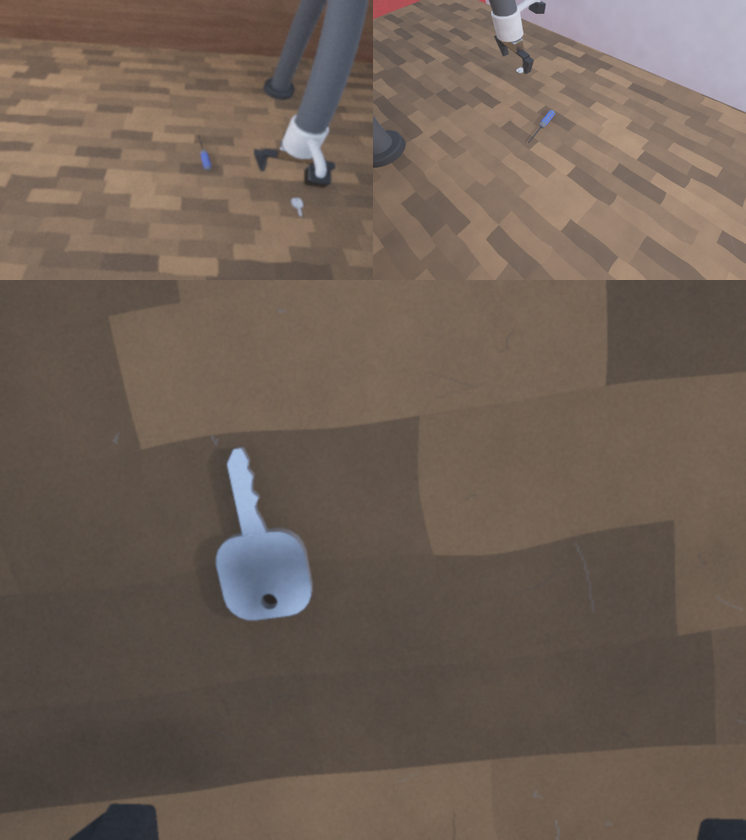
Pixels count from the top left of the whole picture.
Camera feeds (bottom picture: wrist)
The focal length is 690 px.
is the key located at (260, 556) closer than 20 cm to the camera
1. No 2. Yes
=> 2
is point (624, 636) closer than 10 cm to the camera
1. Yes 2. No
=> 2
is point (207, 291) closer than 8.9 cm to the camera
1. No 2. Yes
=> 1
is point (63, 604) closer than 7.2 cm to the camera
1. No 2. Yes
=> 1
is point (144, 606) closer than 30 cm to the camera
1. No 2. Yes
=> 2
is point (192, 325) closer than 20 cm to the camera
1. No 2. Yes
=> 2
